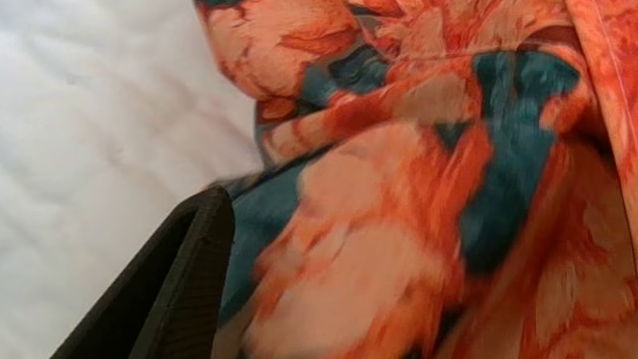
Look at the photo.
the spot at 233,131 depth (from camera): 44.1 cm
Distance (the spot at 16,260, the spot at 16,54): 14.9 cm
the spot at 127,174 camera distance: 42.7 cm
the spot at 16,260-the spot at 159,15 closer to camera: the spot at 16,260
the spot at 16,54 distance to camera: 46.5 cm
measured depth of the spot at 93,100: 44.7 cm
